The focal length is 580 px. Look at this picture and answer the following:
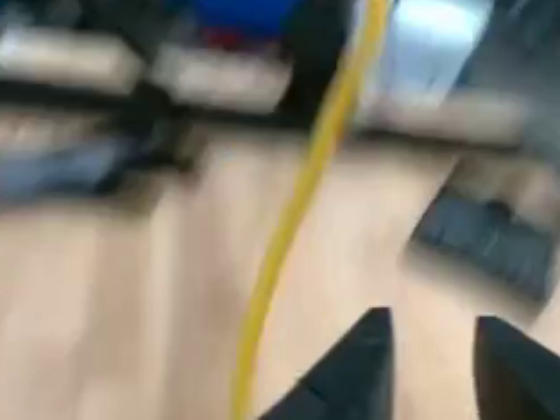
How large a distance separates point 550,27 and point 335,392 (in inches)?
167.15

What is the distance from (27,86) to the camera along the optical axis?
0.678 metres

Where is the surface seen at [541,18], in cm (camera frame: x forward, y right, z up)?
(336.9, 159.3, 117.8)

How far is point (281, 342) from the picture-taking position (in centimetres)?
47.2

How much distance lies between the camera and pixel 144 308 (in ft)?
1.571

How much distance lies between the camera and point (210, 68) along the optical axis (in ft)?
2.692

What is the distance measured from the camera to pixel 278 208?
0.611 meters

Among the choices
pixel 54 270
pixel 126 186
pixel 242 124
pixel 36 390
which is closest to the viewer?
pixel 36 390

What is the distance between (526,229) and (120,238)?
429 millimetres

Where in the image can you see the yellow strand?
(294, 197)

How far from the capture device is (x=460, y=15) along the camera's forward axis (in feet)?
6.008

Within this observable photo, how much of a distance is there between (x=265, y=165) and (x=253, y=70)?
0.229 m

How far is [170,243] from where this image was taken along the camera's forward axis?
0.541 m

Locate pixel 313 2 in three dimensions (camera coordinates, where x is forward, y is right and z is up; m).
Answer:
(0.626, 0.038, 0.219)

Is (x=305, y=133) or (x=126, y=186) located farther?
(x=305, y=133)

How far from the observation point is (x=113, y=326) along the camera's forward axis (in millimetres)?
460

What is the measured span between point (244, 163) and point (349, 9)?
0.662ft

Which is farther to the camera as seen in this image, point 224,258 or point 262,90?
point 262,90
